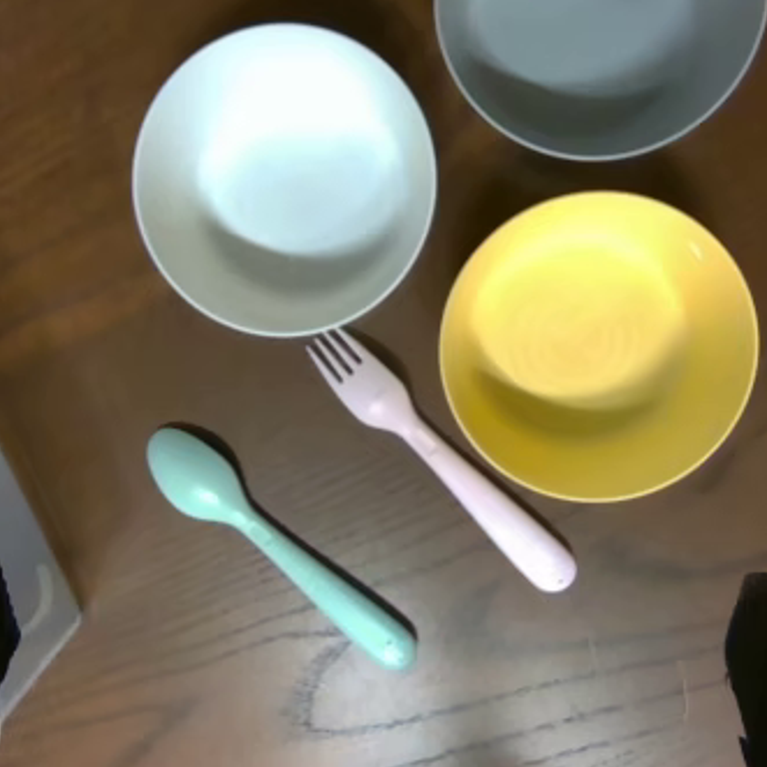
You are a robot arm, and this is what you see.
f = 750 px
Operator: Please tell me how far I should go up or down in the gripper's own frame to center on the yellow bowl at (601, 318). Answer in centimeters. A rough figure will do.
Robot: 5cm down
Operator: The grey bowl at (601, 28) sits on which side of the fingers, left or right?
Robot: Right
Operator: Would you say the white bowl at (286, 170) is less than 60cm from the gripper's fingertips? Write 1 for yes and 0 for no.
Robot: 1
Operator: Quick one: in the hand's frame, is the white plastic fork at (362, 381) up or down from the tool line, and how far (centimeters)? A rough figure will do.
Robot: 8cm down
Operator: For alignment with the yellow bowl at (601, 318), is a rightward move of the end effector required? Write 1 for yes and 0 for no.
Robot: 1
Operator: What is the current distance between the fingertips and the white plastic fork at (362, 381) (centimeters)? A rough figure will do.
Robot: 24cm
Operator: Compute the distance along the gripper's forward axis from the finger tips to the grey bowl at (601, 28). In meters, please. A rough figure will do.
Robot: 0.27m
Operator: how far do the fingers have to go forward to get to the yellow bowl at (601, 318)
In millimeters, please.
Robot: 232mm
